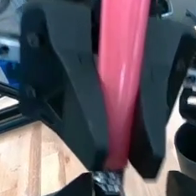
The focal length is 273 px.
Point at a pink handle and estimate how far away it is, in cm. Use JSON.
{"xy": [115, 138], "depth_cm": 9.5}
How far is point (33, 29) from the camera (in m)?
0.12
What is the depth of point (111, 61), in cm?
9.3
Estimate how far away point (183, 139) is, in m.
0.31
